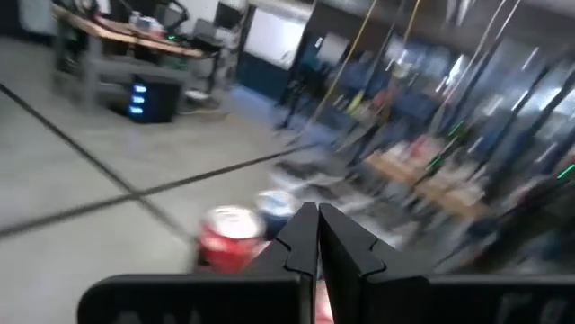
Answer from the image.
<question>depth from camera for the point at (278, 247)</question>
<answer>It's roughly 7.0 cm from the lens.</answer>
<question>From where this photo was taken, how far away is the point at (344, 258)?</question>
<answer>Roughly 7.1 cm from the viewpoint.</answer>
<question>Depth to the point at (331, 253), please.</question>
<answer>About 8.4 cm from the camera.</answer>
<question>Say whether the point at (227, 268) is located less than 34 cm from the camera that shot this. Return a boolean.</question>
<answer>True</answer>
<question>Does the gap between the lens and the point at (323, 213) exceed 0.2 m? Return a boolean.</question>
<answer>False</answer>
